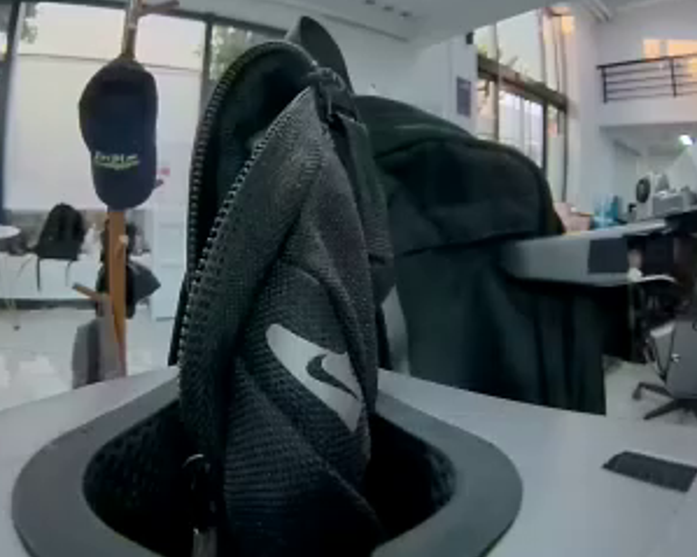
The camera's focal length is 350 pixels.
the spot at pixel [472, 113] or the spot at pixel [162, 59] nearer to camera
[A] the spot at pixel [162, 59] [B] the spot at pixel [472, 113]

[A]

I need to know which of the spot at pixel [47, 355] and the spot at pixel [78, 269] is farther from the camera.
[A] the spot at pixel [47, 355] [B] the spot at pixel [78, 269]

[B]

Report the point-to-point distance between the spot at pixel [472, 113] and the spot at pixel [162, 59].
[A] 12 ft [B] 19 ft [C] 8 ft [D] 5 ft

[A]

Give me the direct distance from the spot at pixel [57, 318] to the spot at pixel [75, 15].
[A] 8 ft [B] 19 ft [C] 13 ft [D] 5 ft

[A]

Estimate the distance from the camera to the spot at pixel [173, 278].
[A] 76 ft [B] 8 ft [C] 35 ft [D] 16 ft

[B]

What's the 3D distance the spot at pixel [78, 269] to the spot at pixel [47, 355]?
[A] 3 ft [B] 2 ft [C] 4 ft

[A]

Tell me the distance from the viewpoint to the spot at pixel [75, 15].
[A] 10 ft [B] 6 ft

[B]

